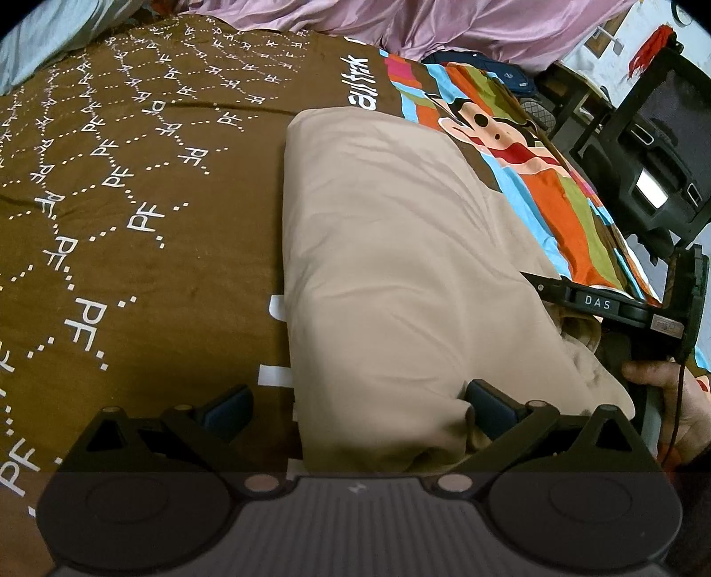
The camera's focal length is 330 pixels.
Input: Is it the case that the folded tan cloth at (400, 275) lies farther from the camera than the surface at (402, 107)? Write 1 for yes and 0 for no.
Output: 0
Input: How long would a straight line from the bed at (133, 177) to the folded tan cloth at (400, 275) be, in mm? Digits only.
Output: 252
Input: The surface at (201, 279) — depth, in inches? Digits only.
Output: 7.7
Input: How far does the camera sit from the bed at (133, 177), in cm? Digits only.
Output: 22.5
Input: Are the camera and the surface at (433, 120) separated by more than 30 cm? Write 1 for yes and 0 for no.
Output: 1
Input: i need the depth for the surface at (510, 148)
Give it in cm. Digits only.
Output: 58.0
